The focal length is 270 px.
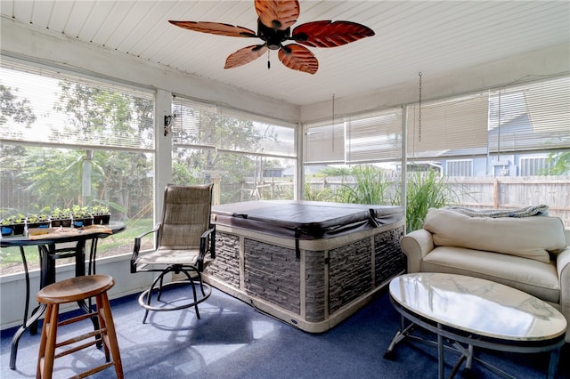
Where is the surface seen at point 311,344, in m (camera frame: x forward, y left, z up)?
(2.08, -0.20, -1.21)

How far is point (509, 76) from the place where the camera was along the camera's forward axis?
314 centimetres

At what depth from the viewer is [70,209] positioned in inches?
107

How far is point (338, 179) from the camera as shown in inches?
193

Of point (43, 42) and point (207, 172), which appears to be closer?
point (43, 42)

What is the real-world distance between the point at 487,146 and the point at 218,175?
363cm

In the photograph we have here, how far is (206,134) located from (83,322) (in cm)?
252

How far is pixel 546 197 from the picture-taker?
308cm

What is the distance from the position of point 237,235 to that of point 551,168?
365 centimetres

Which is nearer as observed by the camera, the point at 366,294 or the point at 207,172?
the point at 366,294

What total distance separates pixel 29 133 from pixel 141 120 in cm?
101

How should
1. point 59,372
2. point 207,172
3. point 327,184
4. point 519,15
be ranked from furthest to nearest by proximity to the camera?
point 327,184
point 207,172
point 519,15
point 59,372

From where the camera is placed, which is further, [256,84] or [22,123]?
[256,84]

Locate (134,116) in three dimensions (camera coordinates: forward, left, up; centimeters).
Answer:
(314, 178, 86)

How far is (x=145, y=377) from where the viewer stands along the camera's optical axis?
174 centimetres

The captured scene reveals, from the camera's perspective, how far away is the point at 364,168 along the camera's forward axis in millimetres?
4504

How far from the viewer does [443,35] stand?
2586 mm

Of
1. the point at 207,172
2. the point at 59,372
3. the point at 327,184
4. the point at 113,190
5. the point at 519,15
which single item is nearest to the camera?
the point at 59,372

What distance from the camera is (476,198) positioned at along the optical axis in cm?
360

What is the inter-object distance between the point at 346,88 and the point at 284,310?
3343mm

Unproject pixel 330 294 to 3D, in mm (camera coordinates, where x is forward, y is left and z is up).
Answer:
(2307, -397, -913)

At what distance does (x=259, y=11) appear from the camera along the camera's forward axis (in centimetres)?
161

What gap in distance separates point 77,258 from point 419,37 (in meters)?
3.65
